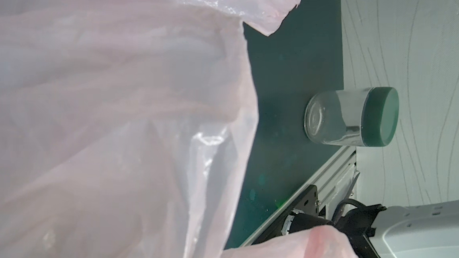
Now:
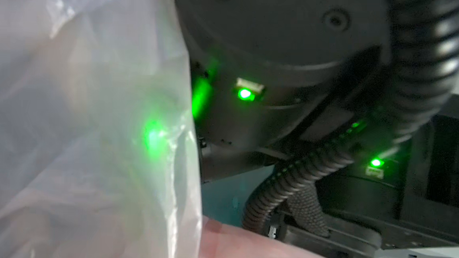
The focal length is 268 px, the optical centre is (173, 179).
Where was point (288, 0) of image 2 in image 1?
moved
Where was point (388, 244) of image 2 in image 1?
moved
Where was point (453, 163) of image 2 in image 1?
moved
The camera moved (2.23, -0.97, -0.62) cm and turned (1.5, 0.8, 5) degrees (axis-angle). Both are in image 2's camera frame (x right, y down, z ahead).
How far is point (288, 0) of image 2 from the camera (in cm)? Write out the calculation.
Same point in image 1: it moved, so can't triangulate
Depth by eye ≈ 6.9 cm
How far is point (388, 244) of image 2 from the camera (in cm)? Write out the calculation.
Same point in image 1: it moved, so can't triangulate
Depth by eye ≈ 13.7 cm
